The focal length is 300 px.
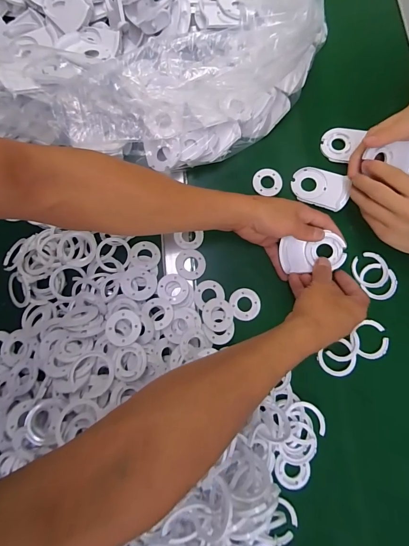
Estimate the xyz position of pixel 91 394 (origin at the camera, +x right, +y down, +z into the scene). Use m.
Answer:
(-0.133, 0.138, 0.368)

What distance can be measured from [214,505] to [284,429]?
11.8cm

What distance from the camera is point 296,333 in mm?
314

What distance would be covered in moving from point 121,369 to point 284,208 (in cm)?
28.3

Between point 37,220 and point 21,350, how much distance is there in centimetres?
21.8

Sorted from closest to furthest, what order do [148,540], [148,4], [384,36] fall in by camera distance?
[148,540] → [148,4] → [384,36]

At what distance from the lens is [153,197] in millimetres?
323

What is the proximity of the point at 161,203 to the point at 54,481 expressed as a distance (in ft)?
0.819

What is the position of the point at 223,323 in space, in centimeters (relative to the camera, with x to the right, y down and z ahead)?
(2.5, 6.5, 43.2)

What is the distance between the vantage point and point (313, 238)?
0.401 m

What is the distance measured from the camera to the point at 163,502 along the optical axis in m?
0.236

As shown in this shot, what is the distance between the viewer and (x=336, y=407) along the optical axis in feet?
1.747

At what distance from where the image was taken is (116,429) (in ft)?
0.829

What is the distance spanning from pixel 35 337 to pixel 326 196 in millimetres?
463

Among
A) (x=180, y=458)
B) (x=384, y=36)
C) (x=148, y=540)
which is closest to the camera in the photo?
(x=180, y=458)

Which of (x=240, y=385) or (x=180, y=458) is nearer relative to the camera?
(x=180, y=458)

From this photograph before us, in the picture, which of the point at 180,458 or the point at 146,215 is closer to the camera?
the point at 180,458

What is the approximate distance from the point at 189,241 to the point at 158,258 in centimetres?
5.2

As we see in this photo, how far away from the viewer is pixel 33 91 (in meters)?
0.411

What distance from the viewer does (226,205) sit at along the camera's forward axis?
0.372 m

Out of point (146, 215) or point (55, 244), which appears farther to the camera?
point (55, 244)

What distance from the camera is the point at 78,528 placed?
21.2cm

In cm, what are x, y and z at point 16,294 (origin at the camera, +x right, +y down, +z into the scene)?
(-26.8, 2.7, 42.6)
